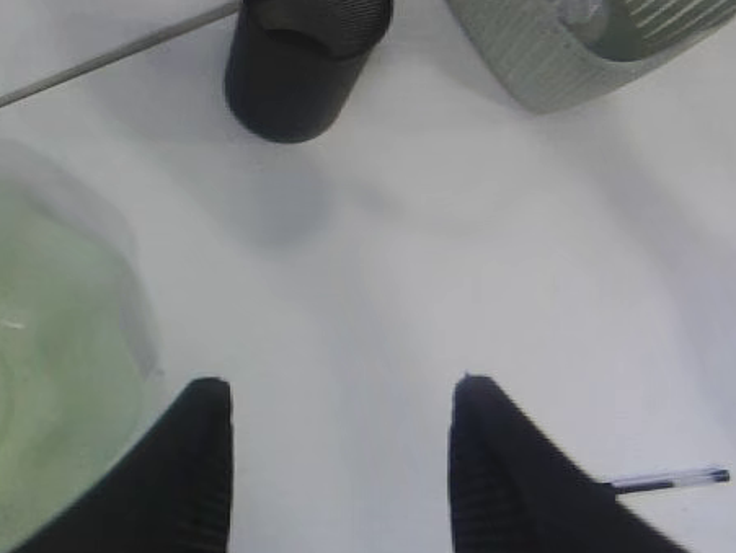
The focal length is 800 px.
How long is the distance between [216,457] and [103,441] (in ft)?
1.082

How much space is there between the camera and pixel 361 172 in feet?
1.699

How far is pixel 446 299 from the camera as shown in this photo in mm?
509

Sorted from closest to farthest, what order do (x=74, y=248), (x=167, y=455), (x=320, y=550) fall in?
(x=167, y=455) → (x=74, y=248) → (x=320, y=550)

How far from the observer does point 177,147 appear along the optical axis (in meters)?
0.487

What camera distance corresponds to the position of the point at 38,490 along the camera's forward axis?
16.02 inches

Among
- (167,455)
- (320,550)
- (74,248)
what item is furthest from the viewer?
(320,550)

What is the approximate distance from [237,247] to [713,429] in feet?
1.067

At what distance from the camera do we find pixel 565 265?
54.1 cm

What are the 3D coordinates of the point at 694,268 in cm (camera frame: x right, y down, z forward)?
(22.4, -0.6, 56.9)

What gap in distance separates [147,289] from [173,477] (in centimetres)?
38.4

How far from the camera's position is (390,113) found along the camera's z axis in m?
0.537

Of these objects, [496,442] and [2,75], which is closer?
[496,442]

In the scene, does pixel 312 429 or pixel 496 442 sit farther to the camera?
pixel 312 429

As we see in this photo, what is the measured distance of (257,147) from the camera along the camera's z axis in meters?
0.502

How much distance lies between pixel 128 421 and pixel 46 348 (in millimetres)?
65

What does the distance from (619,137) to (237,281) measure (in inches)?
11.73

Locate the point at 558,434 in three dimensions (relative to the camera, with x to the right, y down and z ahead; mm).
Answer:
(116, 96, 505)

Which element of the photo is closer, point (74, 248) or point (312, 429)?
point (74, 248)

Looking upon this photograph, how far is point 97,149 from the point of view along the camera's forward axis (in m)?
0.472

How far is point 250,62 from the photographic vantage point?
0.439m

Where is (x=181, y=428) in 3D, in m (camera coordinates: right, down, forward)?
(-0.023, 0.019, 0.100)

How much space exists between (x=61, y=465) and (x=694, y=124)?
1.606ft
